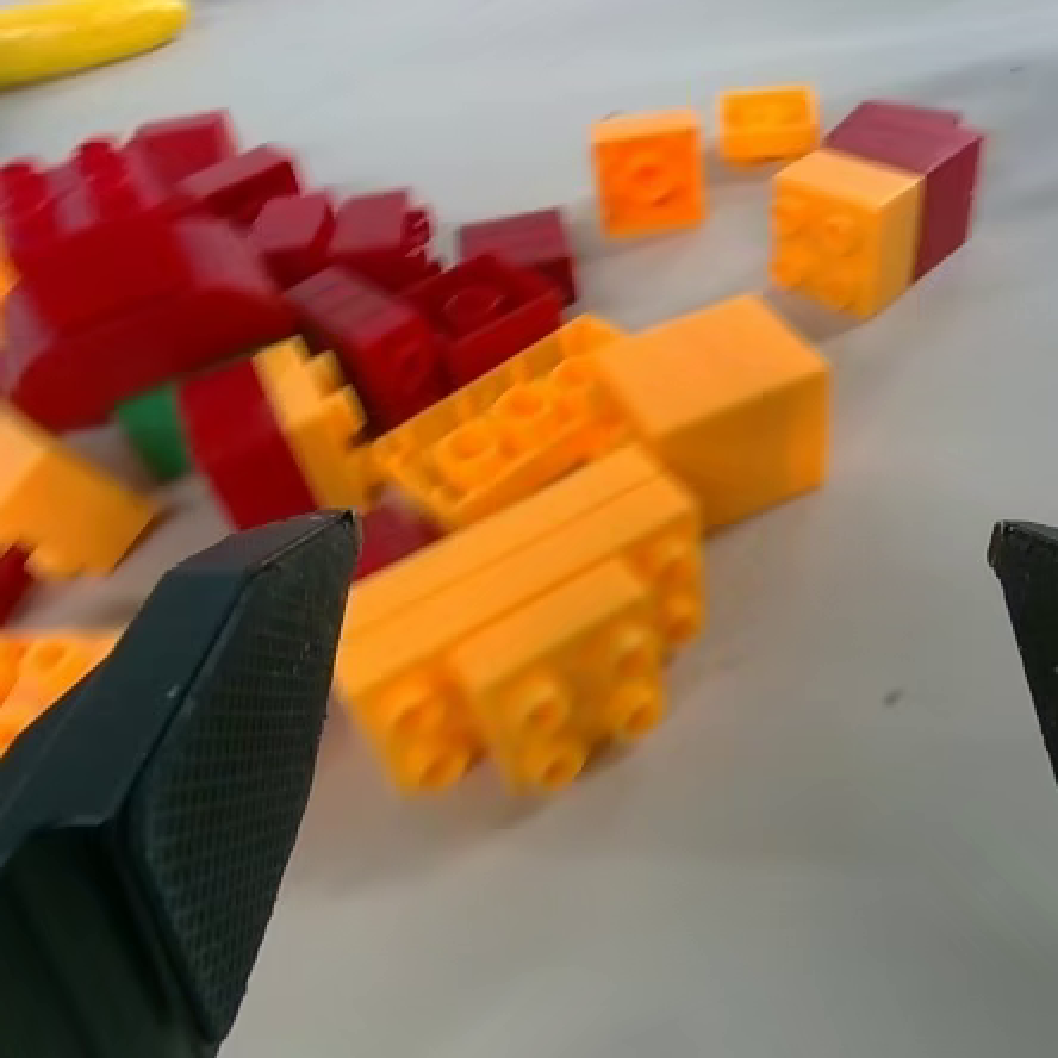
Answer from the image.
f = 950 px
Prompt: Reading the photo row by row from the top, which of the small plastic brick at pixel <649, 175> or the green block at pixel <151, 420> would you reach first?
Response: the small plastic brick

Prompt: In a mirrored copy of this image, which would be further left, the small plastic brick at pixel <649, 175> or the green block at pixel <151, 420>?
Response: the small plastic brick

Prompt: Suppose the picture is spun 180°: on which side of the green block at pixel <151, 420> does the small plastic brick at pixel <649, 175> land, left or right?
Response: left

